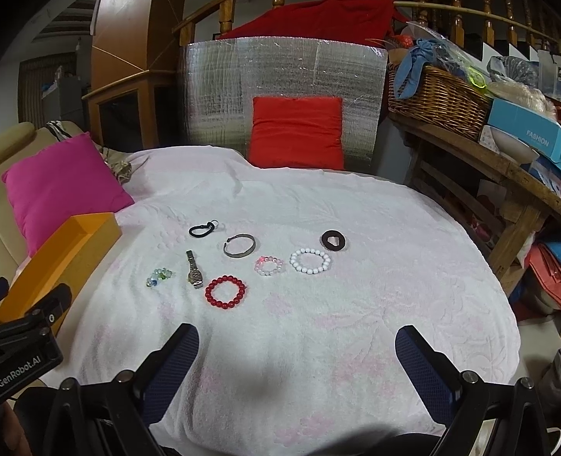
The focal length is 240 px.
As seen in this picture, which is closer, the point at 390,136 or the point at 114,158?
the point at 114,158

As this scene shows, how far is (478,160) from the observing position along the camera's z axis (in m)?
0.455

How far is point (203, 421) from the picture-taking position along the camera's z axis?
0.190 m

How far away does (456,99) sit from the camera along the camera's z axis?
1.765ft

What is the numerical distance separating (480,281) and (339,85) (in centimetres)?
99.7

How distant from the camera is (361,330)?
0.292m

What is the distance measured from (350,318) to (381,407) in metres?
0.137

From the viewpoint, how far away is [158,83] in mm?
861

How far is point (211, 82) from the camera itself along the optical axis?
0.992 meters

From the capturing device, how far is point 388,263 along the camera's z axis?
409 millimetres

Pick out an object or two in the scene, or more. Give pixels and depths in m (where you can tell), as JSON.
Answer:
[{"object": "red bead bracelet", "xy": [226, 288]}, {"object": "watch", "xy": [193, 274], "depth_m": 0.376}, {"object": "dark ring", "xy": [333, 241]}, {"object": "metal bangle", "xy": [239, 245]}, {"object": "black clip", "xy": [200, 229], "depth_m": 0.492}, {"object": "wooden shelf", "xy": [522, 177]}]

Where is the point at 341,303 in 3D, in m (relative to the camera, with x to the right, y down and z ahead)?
(0.091, 0.111, 0.330)

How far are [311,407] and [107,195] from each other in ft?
2.410

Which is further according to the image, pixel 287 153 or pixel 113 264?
pixel 287 153

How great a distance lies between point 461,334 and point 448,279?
13.3cm

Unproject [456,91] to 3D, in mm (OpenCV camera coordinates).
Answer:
(562, -478, 524)

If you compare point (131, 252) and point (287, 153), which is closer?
point (131, 252)

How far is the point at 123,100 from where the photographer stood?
2.718 feet
